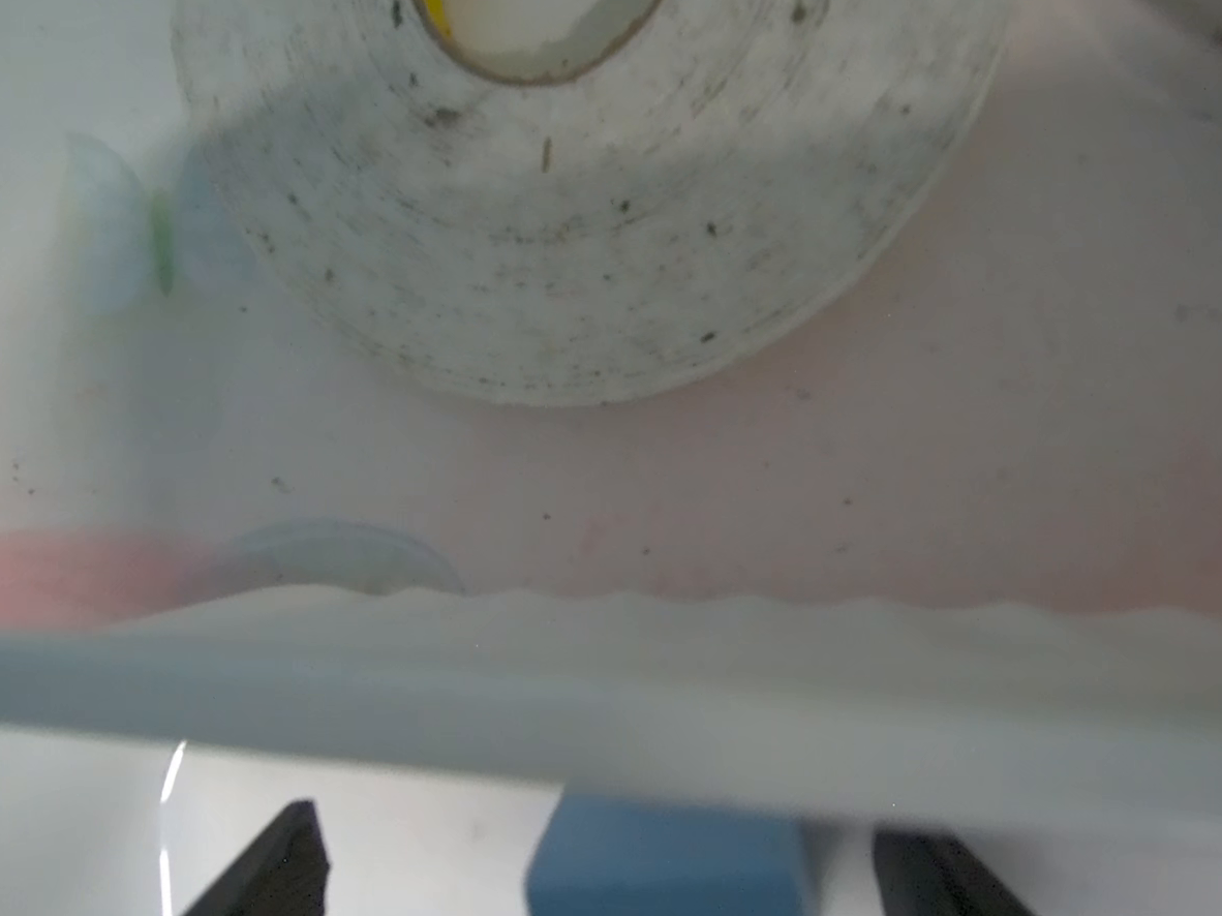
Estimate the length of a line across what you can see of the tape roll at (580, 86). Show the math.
Actual size ≈ 12.2 cm
Opposite edges: (183, 95), (985, 95)
Size in the image = 985 − 183 = 802 px
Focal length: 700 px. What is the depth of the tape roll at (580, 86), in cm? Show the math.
Distance = focal length × actual size ÷ size in the image = 700 × 12.2 ÷ 802 = 10.6 cm
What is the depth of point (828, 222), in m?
0.092
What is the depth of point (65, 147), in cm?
13.4
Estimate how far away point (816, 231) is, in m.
0.092
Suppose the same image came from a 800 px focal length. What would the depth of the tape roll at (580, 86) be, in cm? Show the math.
Distance = focal length × actual size ÷ size in the image = 800 × 12.2 ÷ 802 = 12.2 cm
